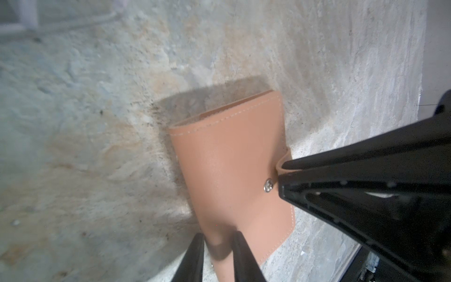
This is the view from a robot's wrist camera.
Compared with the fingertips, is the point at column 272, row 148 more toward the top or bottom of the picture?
The point at column 272, row 148 is nearer the top of the picture than the fingertips.

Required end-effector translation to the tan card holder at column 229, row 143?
The move is 0.007 m to the right, 0.052 m up and 0.015 m forward.

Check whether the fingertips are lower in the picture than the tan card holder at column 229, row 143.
Yes.

